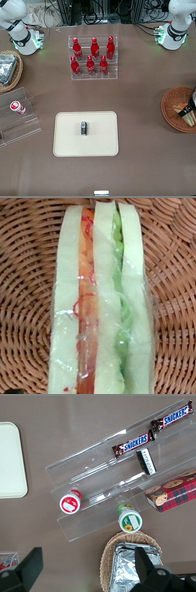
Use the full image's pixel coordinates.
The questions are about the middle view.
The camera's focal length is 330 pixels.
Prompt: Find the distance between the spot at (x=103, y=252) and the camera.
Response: Approximately 0.185 meters.

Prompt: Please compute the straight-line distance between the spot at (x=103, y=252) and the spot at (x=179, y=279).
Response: I'd say 0.074 meters.

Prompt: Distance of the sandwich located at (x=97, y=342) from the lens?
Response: 0.158 meters, roughly.

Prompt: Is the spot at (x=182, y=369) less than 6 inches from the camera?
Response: No

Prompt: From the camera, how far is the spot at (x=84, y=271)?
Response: Its depth is about 0.178 meters.

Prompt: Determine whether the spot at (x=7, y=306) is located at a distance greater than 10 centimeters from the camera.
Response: Yes

